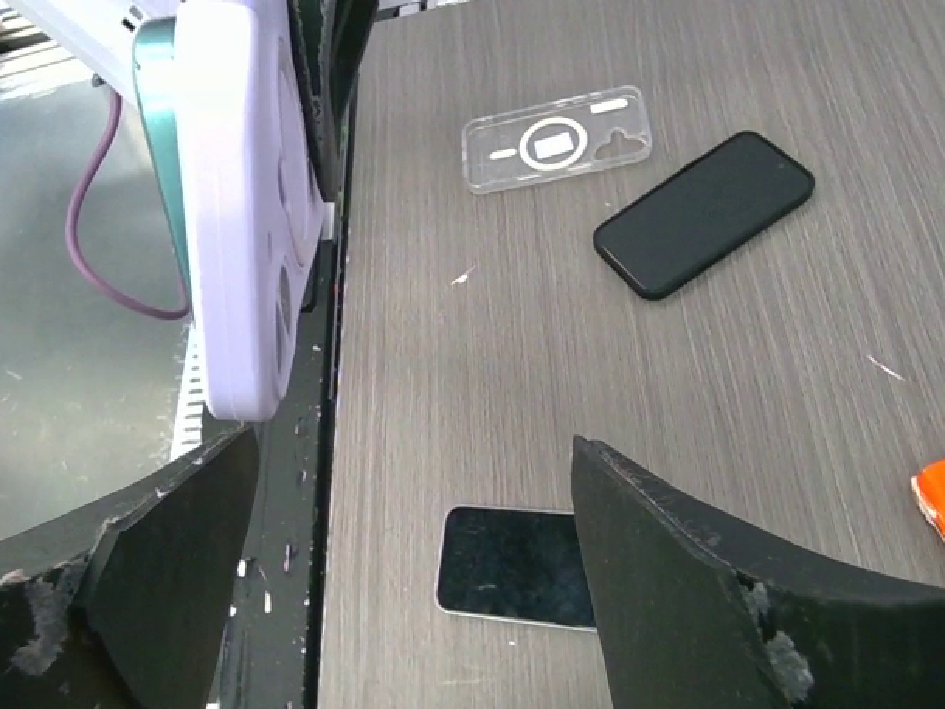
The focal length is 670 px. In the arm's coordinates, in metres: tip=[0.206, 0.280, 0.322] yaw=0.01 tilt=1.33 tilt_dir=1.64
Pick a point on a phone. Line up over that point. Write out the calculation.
Phone: pixel (737, 190)
Spot straight below the gripper: (533, 606)
Error right in the image: about 0.169 m
Error up in the image: about 0.284 m
Image right, in the arm's axes = (cos(yaw), sin(yaw)) = (cos(0.01), sin(0.01)) = (1.000, 0.010)
Image up, in the arm's axes = (-sin(yaw), cos(yaw)) = (-0.010, 1.000)
Move = error right * image right + error up * image up = 0.169 * (1.000, 0.010) + 0.284 * (-0.010, 1.000) = (0.166, 0.286) m
Goal = tip + move = (0.206, 0.280) + (0.166, 0.286) = (0.372, 0.566) m
Distance to move = sqrt(0.166^2 + 0.286^2) = 0.331 m
Already lined up (within 0.02 m)? 0.331 >= 0.02, so no
